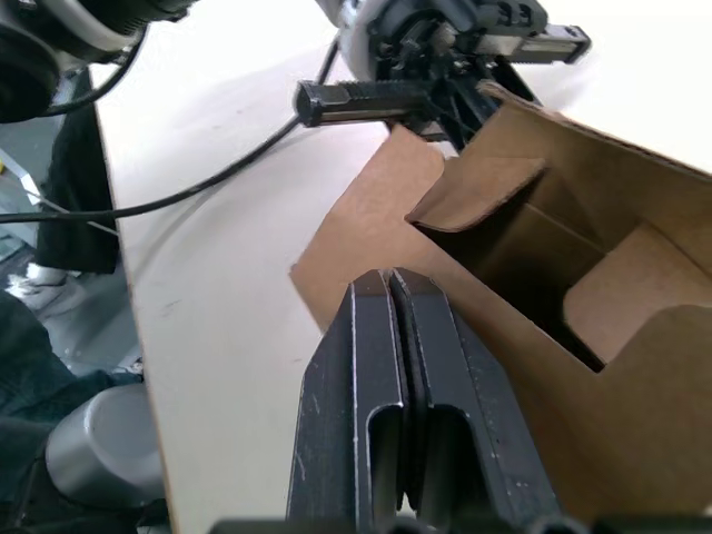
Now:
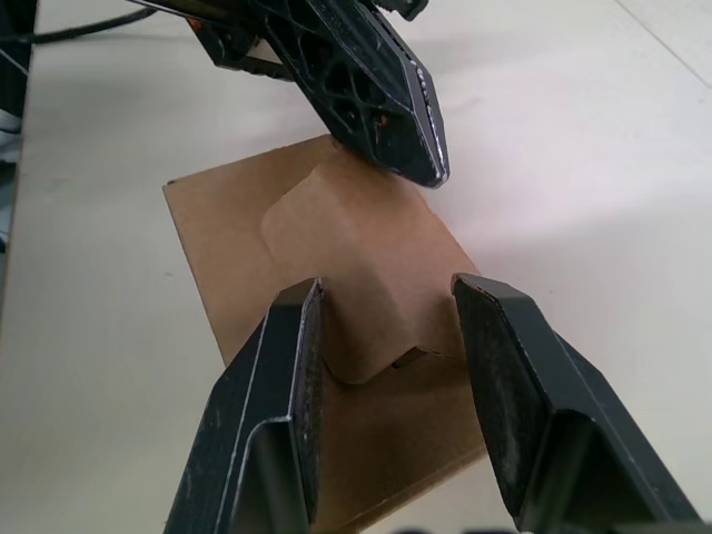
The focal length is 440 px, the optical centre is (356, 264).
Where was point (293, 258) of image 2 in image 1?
hidden
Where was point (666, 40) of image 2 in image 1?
out of view
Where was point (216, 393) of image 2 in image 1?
on the gripper
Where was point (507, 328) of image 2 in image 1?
on the gripper
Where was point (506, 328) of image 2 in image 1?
on the gripper
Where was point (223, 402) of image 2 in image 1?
on the gripper
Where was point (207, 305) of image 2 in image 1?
hidden
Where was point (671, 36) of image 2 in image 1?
out of view
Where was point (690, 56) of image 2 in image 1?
out of view
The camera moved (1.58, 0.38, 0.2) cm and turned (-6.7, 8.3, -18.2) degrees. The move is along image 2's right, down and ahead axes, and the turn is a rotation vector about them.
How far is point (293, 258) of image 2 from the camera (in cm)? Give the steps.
Same point in image 1: hidden, so can't triangulate
Depth by eye ≈ 10.8 cm
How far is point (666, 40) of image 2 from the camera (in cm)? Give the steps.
Same point in image 1: out of view, so can't triangulate
Depth by eye ≈ 25.8 cm
